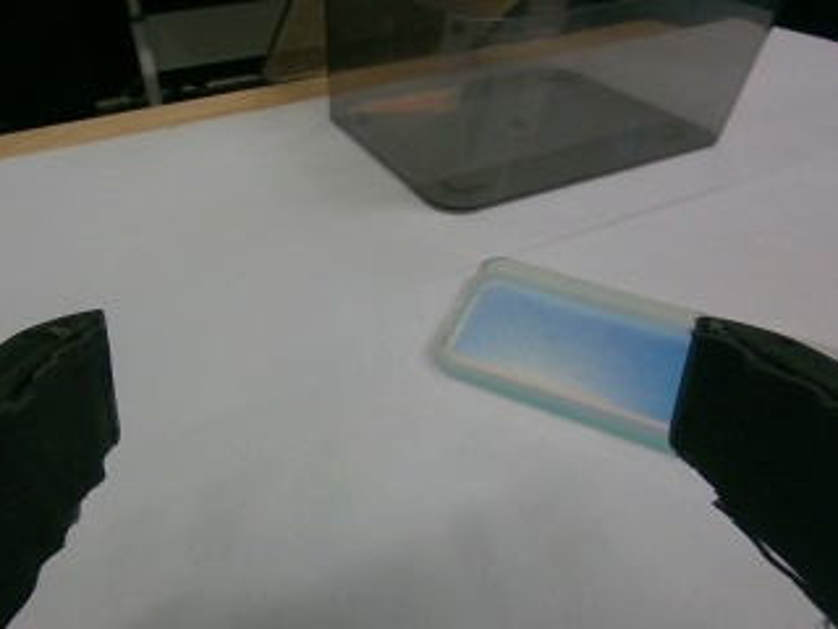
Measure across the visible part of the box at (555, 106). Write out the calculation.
True size ~ 25.4 cm
Edges: (331, 106), (731, 106)
Size in the image = 731 - 331 = 400 px
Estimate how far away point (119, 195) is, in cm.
33.5
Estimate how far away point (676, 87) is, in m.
0.323
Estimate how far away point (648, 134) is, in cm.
33.8
